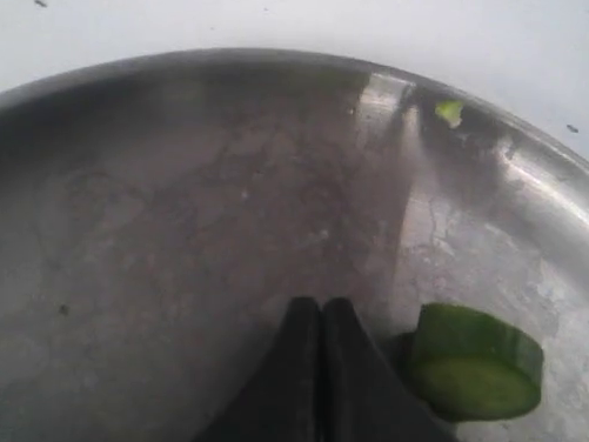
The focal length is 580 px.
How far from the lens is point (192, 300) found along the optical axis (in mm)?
132

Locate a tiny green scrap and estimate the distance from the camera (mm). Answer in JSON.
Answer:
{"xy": [447, 112], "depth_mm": 159}

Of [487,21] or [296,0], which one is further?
[487,21]

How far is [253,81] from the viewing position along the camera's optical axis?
5.76 inches

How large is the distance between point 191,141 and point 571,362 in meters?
0.116

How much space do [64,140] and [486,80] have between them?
0.135 meters

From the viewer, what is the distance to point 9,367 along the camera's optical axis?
0.383ft

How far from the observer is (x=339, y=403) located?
0.081 meters

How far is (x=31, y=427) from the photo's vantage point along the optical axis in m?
0.114

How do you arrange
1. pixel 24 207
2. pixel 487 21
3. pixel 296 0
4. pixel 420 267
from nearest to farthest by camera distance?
1. pixel 24 207
2. pixel 420 267
3. pixel 296 0
4. pixel 487 21

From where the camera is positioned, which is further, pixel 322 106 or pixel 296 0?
pixel 296 0

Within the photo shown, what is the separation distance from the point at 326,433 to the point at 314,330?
1.6 cm

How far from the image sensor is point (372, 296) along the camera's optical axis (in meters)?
0.145

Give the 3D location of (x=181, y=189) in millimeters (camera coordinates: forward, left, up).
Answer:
(139, 27, 7)

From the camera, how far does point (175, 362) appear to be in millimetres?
126

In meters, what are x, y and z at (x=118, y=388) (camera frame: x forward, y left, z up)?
(0.121, 0.036, -0.034)

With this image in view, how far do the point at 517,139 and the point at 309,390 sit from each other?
0.110 m

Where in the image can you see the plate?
[175,206]

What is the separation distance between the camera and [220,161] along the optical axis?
0.471ft
